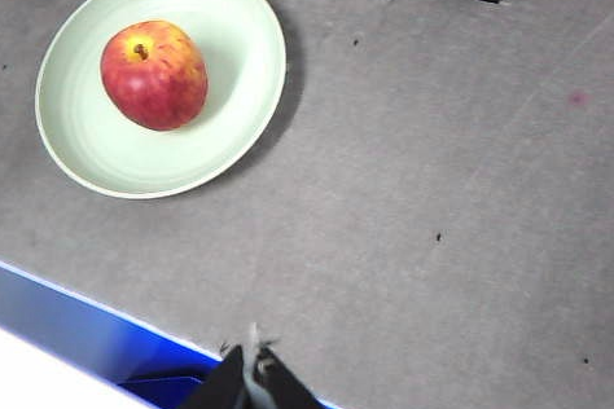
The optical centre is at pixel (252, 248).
<question>Where would the apple be in the camera's coordinate system (x right, y up, z backward)? Give x, y, z in cm.</question>
<answer>(-6.6, 11.6, -39.3)</answer>
